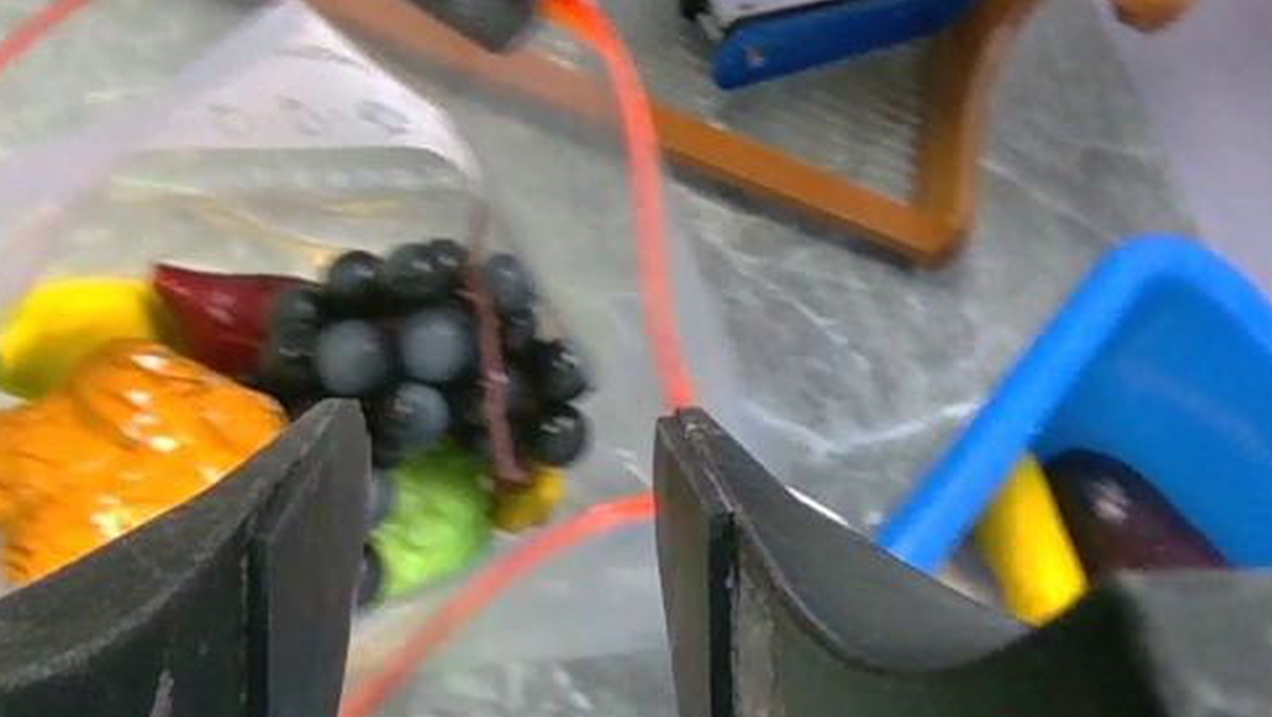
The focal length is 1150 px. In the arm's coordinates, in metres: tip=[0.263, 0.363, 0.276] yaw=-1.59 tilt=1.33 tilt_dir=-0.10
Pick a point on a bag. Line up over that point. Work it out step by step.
Bag: pixel (17, 359)
Spot straight below the gripper: (284, 672)
Offset right in the picture ≈ -0.082 m
Offset up in the picture ≈ 0.055 m
Picture right, in the arm's axes = (cos(yaw), sin(yaw)) = (cos(-1.59), sin(-1.59)) = (-0.019, -1.000)
Picture up, in the arm's axes = (-sin(yaw), cos(yaw)) = (1.000, -0.019)
Move = offset right × picture right + offset up × picture up = -0.082 × (-0.019, -1.000) + 0.055 × (1.000, -0.019) = (0.057, 0.081) m
Goal = tip + move = (0.263, 0.363) + (0.057, 0.081) = (0.320, 0.444) m
Length of the move = √(0.057² + 0.081²) = 0.099 m
Lined up to begin with (within 0.02 m)? 0.099 ≥ 0.02, so no
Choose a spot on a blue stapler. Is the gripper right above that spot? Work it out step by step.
Blue stapler: pixel (799, 3)
Spot straight below the gripper: (284, 672)
Offset right in the picture ≈ 0.194 m
Offset up in the picture ≈ 0.289 m
Picture right, in the arm's axes = (cos(yaw), sin(yaw)) = (cos(-1.59), sin(-1.59)) = (-0.019, -1.000)
Picture up, in the arm's axes = (-sin(yaw), cos(yaw)) = (1.000, -0.019)
Move = offset right × picture right + offset up × picture up = 0.194 × (-0.019, -1.000) + 0.289 × (1.000, -0.019) = (0.285, -0.199) m
Goal = tip + move = (0.263, 0.363) + (0.285, -0.199) = (0.548, 0.164) m
Length of the move = √(0.285² + (-0.199)²) = 0.348 m
Lined up (within 0.02 m)? 0.348 ≥ 0.02, so no
